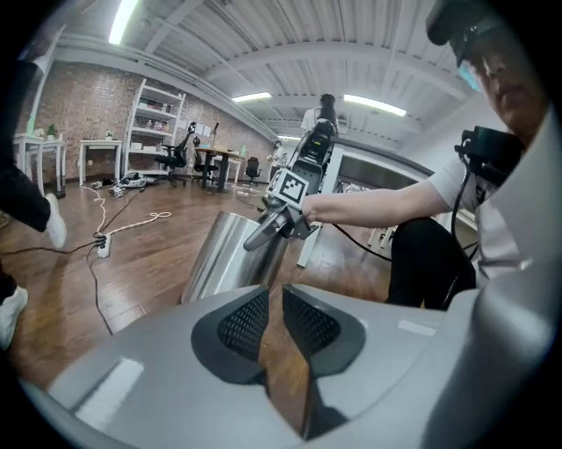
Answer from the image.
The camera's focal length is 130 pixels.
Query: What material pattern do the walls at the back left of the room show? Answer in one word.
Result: Brick
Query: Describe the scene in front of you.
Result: You are in a large room with a wooden floor, bright ceiling lights and office furniture in the background. Someone on the right, wearing a headset, reaches toward a gripper device near a shiny metal cylinder. Another person's legs and light shoes are visible at the left edge, near cables running across the floor.
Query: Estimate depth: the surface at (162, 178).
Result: 222.0 centimetres.
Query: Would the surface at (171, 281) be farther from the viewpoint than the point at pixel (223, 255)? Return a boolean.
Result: True
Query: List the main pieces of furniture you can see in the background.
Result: White shelves, tables and office chairs
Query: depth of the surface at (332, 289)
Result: 61.7 centimetres.
